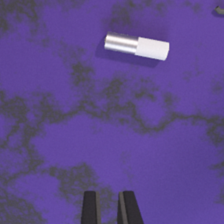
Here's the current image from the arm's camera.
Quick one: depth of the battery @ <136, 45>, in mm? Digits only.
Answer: 305
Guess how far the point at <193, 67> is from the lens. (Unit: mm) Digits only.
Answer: 331
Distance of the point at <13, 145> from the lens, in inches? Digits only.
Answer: 15.3
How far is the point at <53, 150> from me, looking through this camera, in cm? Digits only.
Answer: 38.9
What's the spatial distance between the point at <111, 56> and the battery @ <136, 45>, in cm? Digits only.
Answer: 3.6
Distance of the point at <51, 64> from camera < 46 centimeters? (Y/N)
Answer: Y
